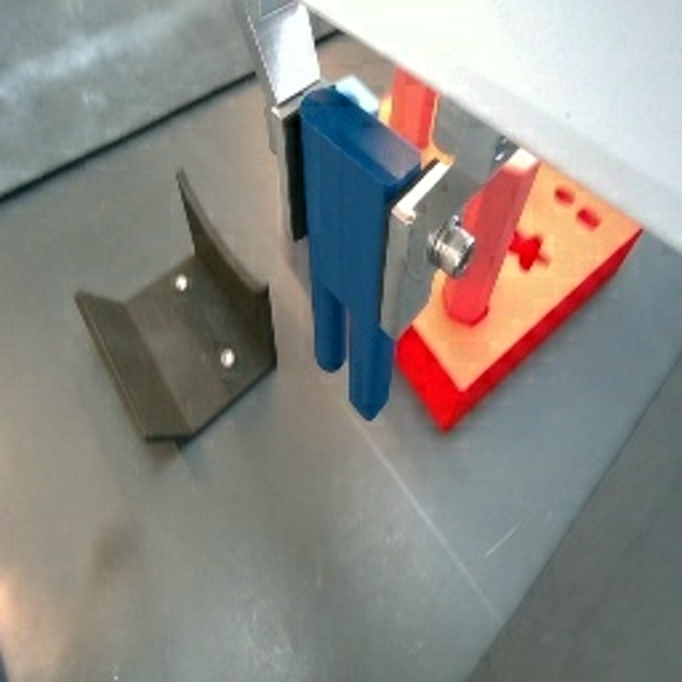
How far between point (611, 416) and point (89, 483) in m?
0.395

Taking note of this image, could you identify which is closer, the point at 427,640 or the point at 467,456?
the point at 427,640

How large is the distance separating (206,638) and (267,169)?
33.6 centimetres

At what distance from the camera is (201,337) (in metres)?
0.339

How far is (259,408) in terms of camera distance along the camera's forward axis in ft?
1.052

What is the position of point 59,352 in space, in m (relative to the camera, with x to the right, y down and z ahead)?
(-0.224, 0.007, 0.337)

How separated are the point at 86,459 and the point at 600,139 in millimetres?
335

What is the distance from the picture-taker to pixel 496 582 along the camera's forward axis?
27.0 cm

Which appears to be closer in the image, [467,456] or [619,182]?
[619,182]

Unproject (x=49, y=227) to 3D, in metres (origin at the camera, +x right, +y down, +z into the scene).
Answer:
(-0.275, -0.082, 0.399)

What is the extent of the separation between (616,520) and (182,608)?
11.02 inches

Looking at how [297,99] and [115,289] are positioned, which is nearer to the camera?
[297,99]

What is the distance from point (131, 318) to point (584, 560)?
14.02 inches

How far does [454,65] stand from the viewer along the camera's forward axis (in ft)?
0.246

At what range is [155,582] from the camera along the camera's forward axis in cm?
26.5

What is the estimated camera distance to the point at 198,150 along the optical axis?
45.6 centimetres

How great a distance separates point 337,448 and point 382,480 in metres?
0.037

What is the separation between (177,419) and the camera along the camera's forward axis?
0.987ft

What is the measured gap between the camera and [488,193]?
235mm

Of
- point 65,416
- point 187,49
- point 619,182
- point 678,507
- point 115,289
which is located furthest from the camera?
point 187,49

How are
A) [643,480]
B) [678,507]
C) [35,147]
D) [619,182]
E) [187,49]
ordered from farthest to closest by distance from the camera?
[187,49] → [35,147] → [643,480] → [678,507] → [619,182]

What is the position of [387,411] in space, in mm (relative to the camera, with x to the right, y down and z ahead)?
(42, 41, 322)

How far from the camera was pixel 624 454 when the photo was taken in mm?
299
